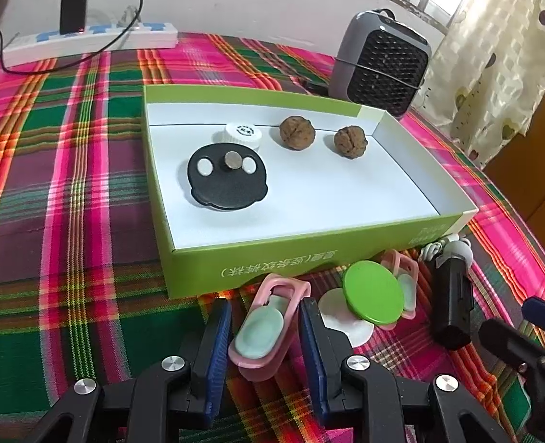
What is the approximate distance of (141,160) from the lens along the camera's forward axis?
0.175m

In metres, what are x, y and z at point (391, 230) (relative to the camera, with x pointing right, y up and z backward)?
(0.064, -0.004, -0.150)

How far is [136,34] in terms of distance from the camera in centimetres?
30.4

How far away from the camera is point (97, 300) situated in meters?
0.110

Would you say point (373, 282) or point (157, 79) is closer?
point (373, 282)

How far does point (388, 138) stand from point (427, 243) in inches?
5.21

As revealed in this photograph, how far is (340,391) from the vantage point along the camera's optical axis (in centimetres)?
6.9

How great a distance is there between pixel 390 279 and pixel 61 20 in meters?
0.455

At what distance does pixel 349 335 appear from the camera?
0.128m

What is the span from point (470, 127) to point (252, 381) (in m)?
0.928

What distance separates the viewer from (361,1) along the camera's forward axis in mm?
505

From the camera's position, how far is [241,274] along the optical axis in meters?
0.122

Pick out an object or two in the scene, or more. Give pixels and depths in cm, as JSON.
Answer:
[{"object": "black disc", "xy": [227, 180], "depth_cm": 15.8}, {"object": "green box", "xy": [313, 254], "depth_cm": 13.4}, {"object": "black cylinder", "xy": [450, 300], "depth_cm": 15.0}, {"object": "grey fan heater", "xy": [380, 67], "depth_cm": 29.1}, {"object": "white cap", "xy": [244, 132], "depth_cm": 19.3}, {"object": "green lid", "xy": [373, 294], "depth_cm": 12.1}]

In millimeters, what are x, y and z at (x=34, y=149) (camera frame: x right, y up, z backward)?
(-165, 52, -153)

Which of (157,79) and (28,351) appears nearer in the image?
(28,351)

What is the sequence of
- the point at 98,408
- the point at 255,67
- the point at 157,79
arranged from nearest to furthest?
the point at 98,408 → the point at 157,79 → the point at 255,67

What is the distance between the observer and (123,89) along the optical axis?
231 mm

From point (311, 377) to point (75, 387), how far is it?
0.227ft
